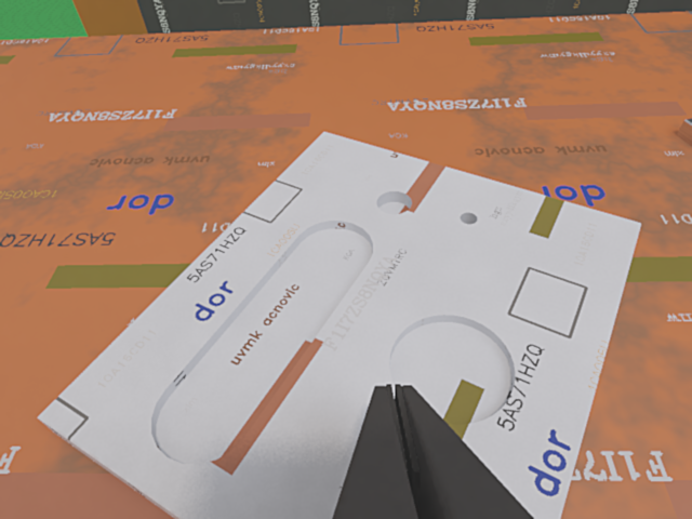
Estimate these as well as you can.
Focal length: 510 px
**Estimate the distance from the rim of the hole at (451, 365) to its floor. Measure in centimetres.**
0.4 cm

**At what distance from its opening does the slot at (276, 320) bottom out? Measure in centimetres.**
0.4 cm

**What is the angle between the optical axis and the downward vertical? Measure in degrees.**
42°

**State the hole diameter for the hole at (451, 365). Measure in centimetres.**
3.5 cm

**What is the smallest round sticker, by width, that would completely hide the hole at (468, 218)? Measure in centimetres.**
0.6 cm

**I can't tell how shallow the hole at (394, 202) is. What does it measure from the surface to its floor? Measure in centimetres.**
0.6 cm

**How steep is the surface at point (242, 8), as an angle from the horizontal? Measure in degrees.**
90°

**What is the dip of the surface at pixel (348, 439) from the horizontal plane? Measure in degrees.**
0°

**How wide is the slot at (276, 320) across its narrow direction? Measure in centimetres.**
2.8 cm

